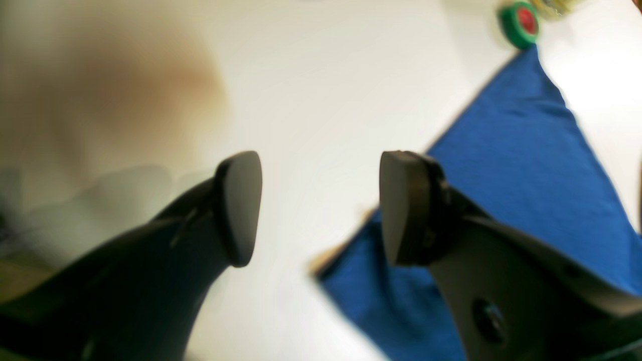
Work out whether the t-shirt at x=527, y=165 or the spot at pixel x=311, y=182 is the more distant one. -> The t-shirt at x=527, y=165.
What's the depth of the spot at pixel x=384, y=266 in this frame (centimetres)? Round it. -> 23 centimetres.
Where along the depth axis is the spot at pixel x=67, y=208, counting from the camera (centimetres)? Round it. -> 17 centimetres.
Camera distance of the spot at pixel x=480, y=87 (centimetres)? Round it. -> 30 centimetres.
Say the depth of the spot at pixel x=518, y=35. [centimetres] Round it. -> 32 centimetres.
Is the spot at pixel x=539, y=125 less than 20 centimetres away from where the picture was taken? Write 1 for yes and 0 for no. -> 0
